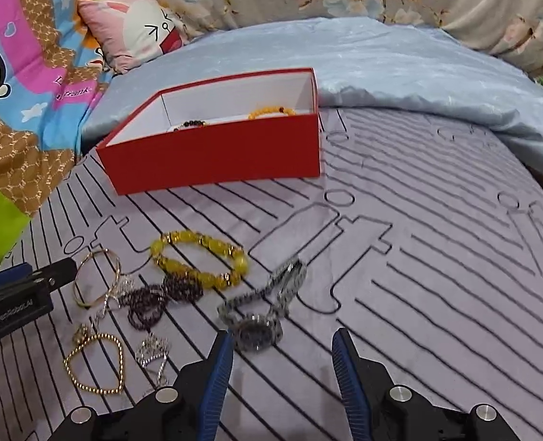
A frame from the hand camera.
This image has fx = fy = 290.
Tell me if the surface at (300, 171) is beyond 30 inches from the camera. Write 1 for yes and 0 for no.
0
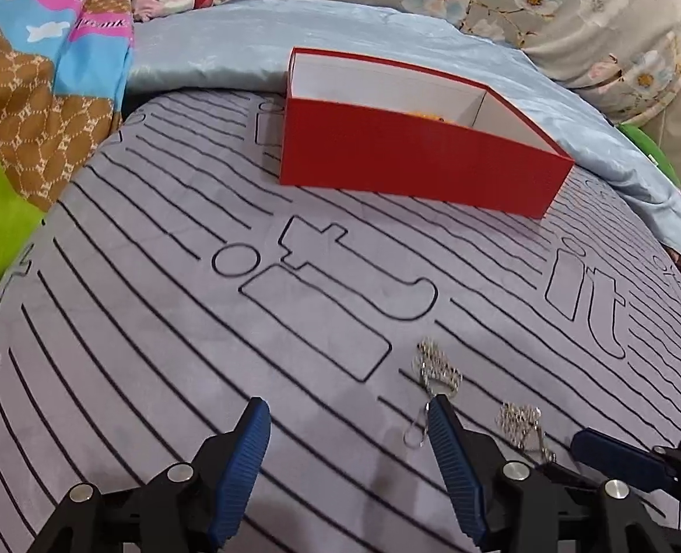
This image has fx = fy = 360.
Tell me if the surface at (67, 279) is beyond 3 inches from the camera. Write 1 for yes and 0 for no.
1
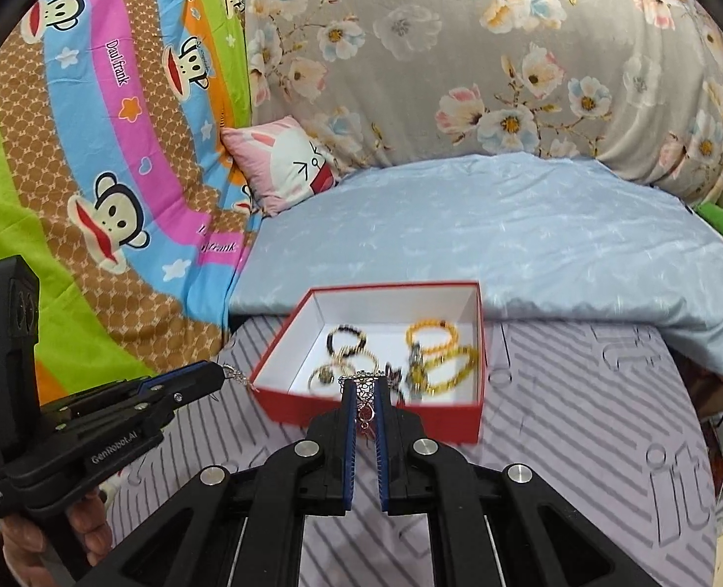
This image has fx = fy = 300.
Tell me if the surface at (232, 169) is beyond 81 inches from the camera. Write 1 for yes and 0 for no.
0
